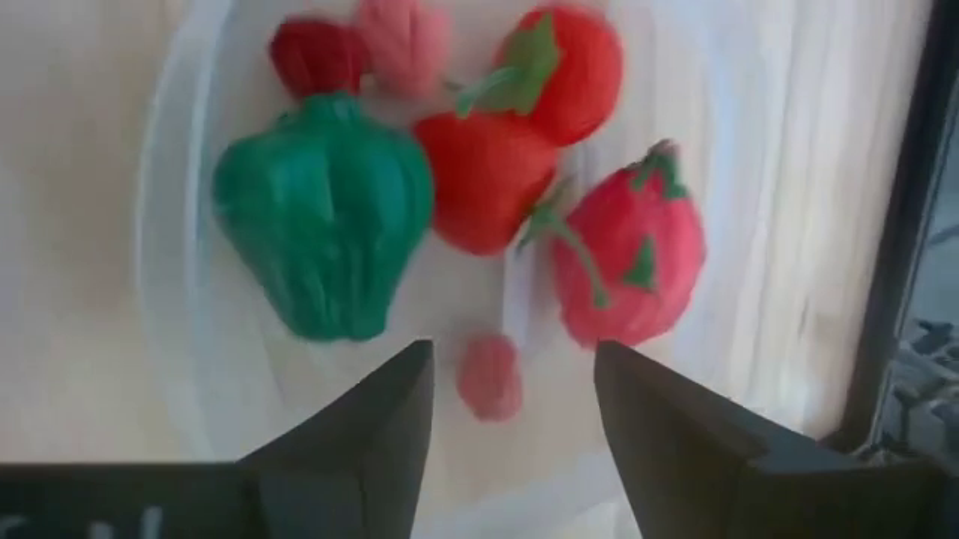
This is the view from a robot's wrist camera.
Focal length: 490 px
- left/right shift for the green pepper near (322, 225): Left 43 millimetres
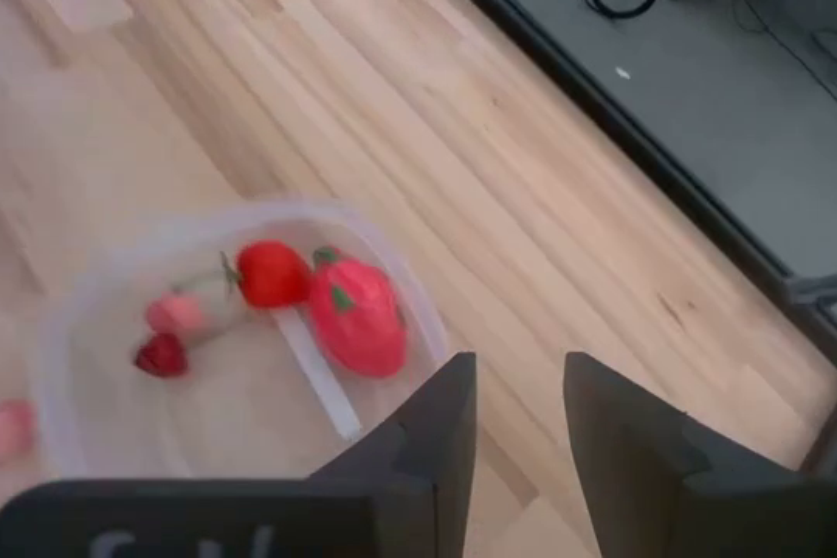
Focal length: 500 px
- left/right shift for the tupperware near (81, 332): Left 220 millimetres
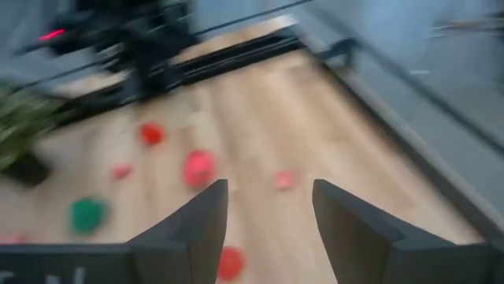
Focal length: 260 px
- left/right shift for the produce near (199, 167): Left 87 millimetres
